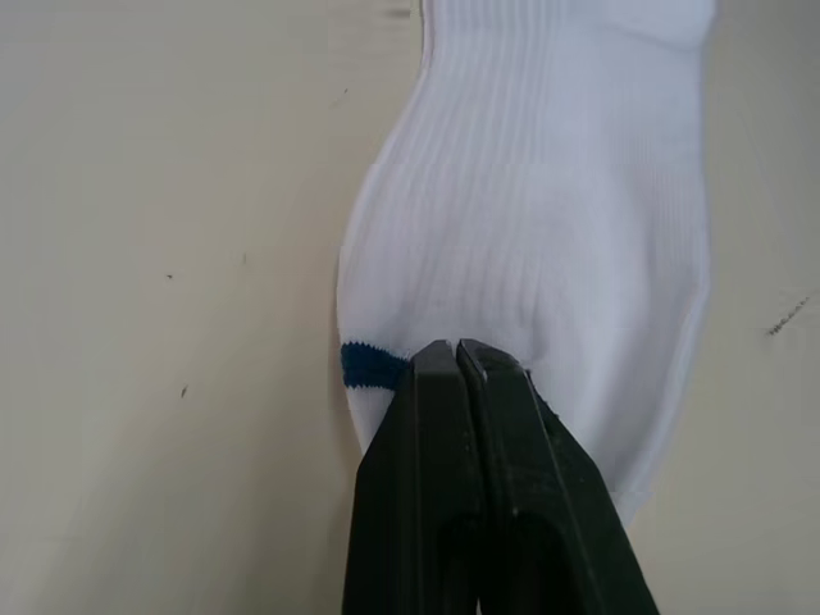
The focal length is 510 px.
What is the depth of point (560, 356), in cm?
10.1
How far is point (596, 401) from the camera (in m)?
0.099
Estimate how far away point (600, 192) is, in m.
0.121
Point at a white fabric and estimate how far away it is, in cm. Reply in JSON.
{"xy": [531, 218], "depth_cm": 11.5}
